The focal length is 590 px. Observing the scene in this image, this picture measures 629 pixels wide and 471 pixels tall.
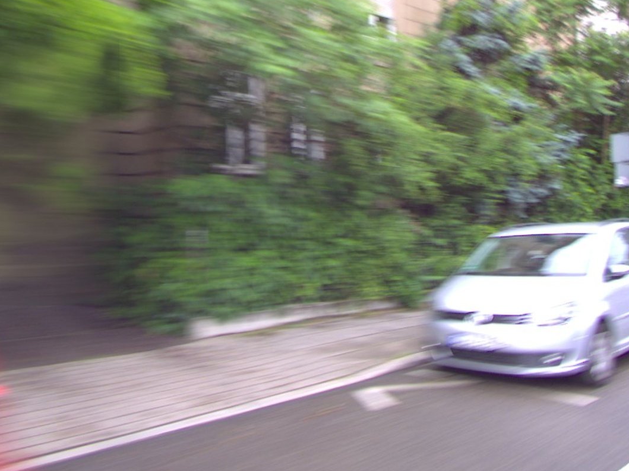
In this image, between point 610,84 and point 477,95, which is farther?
point 610,84

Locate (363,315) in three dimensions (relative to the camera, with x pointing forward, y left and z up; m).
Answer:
(9.82, -0.76, -1.26)

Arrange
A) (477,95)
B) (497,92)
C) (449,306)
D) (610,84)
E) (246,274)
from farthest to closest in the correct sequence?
(610,84), (497,92), (477,95), (246,274), (449,306)

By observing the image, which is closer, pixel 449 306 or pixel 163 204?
pixel 449 306

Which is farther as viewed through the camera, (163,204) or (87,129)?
(87,129)

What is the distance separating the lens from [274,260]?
8.71 metres

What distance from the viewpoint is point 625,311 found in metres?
6.69

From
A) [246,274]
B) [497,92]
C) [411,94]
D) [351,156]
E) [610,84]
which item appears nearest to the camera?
[246,274]

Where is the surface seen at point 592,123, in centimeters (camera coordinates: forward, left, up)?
(1728, -764, 302)

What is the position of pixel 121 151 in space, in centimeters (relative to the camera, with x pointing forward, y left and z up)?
(1065, 362, 151)

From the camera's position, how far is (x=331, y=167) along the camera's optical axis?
9486mm

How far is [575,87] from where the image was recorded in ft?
46.4

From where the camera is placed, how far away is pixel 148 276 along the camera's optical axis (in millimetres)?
7894

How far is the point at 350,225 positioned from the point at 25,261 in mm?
8673

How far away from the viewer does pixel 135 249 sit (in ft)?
27.7

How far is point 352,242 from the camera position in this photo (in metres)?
9.92

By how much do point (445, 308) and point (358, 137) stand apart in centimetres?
389

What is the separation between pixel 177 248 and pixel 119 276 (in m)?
1.50

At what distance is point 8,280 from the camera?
1225 centimetres

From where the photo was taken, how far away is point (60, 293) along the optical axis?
1077cm

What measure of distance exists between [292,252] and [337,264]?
85 cm

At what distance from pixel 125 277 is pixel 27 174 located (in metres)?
6.35

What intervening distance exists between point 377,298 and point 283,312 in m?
2.27
